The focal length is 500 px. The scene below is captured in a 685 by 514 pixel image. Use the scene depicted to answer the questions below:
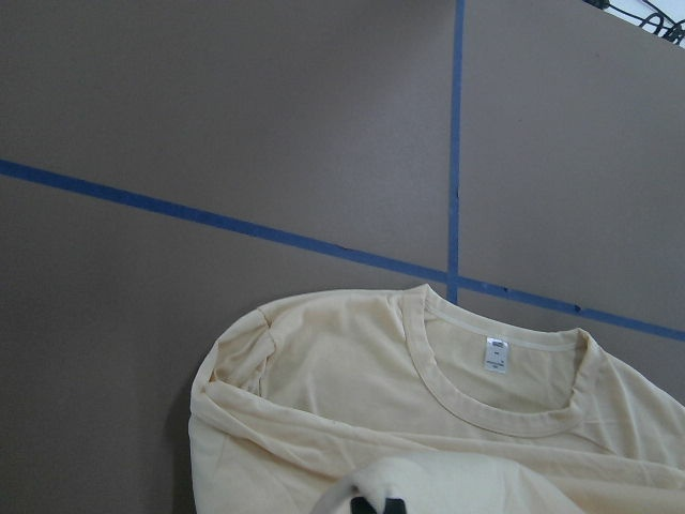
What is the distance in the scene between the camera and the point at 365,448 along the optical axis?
34.1 centimetres

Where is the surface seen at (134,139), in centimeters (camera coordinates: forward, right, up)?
(36.3, -15.2, 8.8)

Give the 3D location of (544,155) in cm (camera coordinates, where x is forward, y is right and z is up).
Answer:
(49.9, 20.1, 10.4)

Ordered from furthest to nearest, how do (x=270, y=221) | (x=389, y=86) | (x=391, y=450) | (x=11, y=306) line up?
(x=389, y=86)
(x=270, y=221)
(x=391, y=450)
(x=11, y=306)

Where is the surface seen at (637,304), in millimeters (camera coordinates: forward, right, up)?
(477, 282, -43)

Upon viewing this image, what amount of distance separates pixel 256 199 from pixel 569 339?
292 millimetres

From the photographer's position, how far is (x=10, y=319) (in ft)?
0.986

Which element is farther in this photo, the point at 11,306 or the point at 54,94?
the point at 54,94

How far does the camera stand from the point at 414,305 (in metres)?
0.385

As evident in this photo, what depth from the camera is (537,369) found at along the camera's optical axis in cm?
41.3

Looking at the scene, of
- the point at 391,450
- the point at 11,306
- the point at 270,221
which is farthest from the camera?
the point at 270,221

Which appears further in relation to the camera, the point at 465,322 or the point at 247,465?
the point at 465,322

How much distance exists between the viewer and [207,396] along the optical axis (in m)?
0.310

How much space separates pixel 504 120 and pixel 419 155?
115 millimetres

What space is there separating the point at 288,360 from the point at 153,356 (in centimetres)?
8.8

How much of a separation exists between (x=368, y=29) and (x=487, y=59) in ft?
0.436

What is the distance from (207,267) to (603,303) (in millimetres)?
357

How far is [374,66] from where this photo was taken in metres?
0.462

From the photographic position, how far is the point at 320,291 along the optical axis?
0.373m

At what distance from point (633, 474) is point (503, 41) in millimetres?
436

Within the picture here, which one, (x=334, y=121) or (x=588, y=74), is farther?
(x=588, y=74)

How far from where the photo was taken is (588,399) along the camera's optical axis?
419mm

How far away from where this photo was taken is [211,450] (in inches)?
12.21
